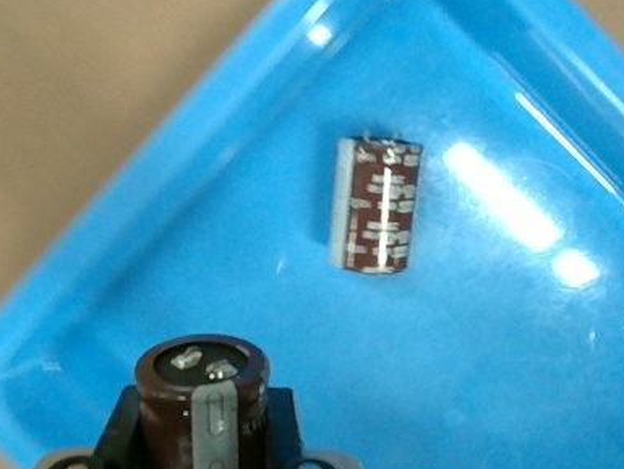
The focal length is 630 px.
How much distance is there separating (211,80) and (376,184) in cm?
6.6

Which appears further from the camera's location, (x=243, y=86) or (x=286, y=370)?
(x=286, y=370)

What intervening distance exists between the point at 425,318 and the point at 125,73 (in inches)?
6.04

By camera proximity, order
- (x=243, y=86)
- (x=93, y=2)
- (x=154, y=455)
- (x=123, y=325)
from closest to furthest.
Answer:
1. (x=154, y=455)
2. (x=243, y=86)
3. (x=93, y=2)
4. (x=123, y=325)

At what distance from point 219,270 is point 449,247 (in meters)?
0.091

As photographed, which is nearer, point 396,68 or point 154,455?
point 154,455

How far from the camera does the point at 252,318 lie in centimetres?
25.8

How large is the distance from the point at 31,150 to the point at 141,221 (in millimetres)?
61

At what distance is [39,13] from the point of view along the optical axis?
22.9 cm

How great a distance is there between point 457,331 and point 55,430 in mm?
168

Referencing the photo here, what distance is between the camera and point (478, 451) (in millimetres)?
275

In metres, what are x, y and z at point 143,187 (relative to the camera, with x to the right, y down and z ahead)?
(-0.059, -0.017, 0.215)

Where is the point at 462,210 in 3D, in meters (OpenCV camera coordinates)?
(0.057, -0.010, 0.249)

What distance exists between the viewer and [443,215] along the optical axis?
0.818 feet

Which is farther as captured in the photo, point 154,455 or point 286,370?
point 286,370

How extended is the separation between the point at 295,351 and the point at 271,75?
11.4 cm

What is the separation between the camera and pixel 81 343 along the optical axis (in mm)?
257

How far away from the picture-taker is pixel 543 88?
23.0 centimetres

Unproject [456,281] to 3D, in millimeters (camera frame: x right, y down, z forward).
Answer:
(56, 18, 256)

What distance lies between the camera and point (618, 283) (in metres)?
0.258

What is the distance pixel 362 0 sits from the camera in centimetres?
22.2

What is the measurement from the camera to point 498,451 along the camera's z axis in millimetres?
275

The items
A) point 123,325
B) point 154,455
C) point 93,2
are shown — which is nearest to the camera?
point 154,455
